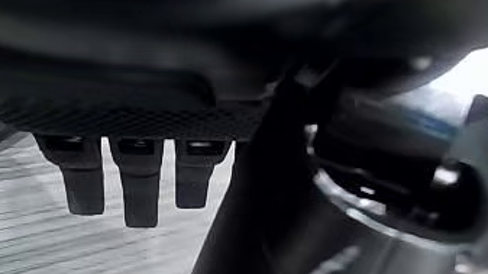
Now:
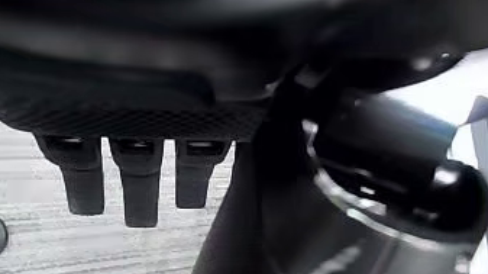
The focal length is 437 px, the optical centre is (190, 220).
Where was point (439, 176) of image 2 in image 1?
on the gripper
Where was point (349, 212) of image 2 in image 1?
on the gripper
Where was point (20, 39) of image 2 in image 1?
on the gripper
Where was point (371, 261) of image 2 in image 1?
on the gripper
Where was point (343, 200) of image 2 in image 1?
on the gripper
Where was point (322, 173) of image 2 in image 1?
on the gripper
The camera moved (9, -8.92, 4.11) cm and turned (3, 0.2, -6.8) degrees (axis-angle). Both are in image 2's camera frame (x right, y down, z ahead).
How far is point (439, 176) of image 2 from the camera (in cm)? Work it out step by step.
In image 1: it moves with the camera, so can't triangulate
Depth ≈ 7.3 cm
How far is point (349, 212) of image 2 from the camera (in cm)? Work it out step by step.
In image 1: it moves with the camera, so can't triangulate
Depth ≈ 6.1 cm
